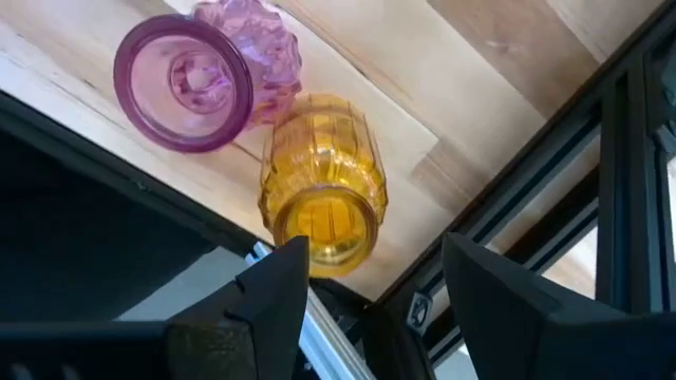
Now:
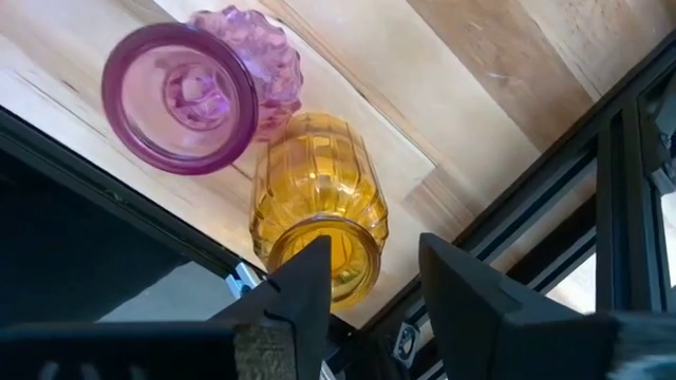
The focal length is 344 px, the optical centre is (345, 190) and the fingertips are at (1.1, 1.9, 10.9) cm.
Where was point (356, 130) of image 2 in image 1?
[358, 108]
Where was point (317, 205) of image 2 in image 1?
[317, 177]
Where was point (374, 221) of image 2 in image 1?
[372, 189]
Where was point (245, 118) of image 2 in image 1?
[242, 99]
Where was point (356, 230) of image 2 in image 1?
[354, 198]
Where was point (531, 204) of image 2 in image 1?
[537, 172]
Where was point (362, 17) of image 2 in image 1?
out of view
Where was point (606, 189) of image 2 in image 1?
[609, 158]
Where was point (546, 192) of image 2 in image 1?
[549, 161]
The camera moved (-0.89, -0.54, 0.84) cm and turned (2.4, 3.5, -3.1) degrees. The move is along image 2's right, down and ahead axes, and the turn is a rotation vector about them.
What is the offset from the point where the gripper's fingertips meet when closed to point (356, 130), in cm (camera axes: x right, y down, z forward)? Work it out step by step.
Same point in image 1: (358, 108)
Lens distortion: small
Corrected for the turn = (358, 108) rotated by (-2.4, -3.5, 3.1) degrees = (341, 123)
Shift in x = 341 - 356 = -15 px
Pixels from centre = 341 - 345 = -4 px
Depth = (focal length * move right - pixels from centre * move ahead) / shift = (344 * (-0.89) - (-4) * 0.84) / (-15) = (-306.16 - (-3.36)) / (-15) = -302.8 / (-15) = 20.2 cm
Right of the camera = (x - centre x) * depth / focal length = (356 - 345) * 20.2 / 344 = 0.6 cm
Down from the camera = (y - centre y) * depth / focal length = (130 - 190) * 20.2 / 344 = -3.5 cm
Offset = (right, down, depth) - fingertips = (0.6, -3.5, 20.2) - (1.1, 1.9, 10.9) = (-0.5, -5.4, 9.3) cm
Is that point where the fingertips would close? no
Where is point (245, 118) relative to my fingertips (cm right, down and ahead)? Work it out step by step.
Same point in image 1: (242, 99)
Lens distortion: small
Corrected for the turn = (242, 99) rotated by (-2.4, -3.5, 3.1) degrees = (225, 107)
Shift in x = 225 - 245 = -20 px
Pixels from centre = 225 - 345 = -120 px
Depth = (focal length * move right - pixels from centre * move ahead) / shift = (344 * (-0.89) - (-120) * 0.84) / (-20) = (-306.16 - (-100.8)) / (-20) = -205.36 / (-20) = 10.3 cm
Right of the camera = (x - centre x) * depth / focal length = (245 - 345) * 10.3 / 344 = -3.0 cm
Down from the camera = (y - centre y) * depth / focal length = (118 - 190) * 10.3 / 344 = -2.2 cm
Offset = (right, down, depth) - fingertips = (-3.0, -2.2, 10.3) - (1.1, 1.9, 10.9) = (-4.1, -4.1, -0.6) cm
Is that point where the fingertips would close? no
